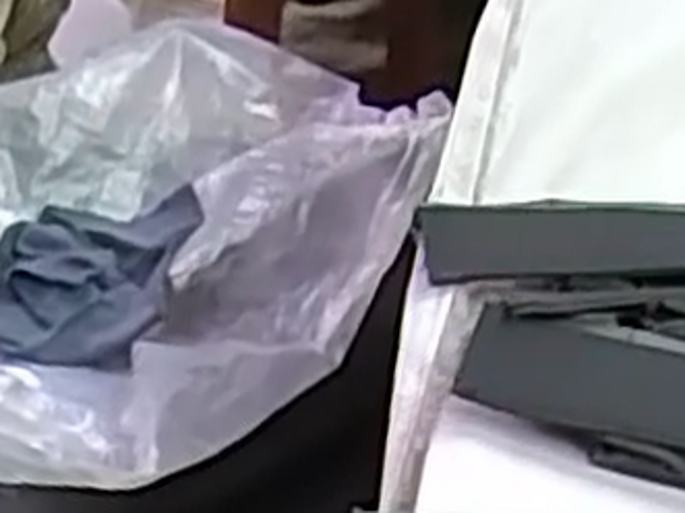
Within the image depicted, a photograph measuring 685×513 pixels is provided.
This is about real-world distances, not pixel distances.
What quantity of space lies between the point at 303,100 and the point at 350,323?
207 millimetres

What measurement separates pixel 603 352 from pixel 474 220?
0.100m

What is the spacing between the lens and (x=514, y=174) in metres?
0.620

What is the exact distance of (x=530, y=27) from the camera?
63.7 centimetres

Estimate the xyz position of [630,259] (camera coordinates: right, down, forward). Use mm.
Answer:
(104, 1, 571)

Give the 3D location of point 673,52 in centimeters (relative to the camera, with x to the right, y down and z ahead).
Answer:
(13.4, -8.2, 63.4)

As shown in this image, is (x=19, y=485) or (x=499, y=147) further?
(x=19, y=485)

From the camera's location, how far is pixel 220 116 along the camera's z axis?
1.131 meters

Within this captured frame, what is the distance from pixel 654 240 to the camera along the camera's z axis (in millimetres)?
581

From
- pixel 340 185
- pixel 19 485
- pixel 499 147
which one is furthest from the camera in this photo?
pixel 340 185

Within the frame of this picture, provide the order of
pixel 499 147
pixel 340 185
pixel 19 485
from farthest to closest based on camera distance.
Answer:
pixel 340 185
pixel 19 485
pixel 499 147

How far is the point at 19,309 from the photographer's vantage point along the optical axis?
1.009m

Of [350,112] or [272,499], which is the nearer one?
[272,499]

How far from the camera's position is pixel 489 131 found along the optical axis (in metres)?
0.623

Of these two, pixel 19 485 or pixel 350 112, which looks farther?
pixel 350 112

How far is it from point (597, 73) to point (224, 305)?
421mm

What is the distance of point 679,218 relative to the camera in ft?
1.962

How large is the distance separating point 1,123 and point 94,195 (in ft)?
0.269

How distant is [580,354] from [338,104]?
0.574 metres

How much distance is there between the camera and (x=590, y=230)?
590 millimetres

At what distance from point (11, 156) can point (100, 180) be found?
65mm

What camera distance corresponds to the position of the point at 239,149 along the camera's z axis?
3.538 feet

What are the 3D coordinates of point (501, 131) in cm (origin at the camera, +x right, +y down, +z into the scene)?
(6.3, -5.0, 62.5)
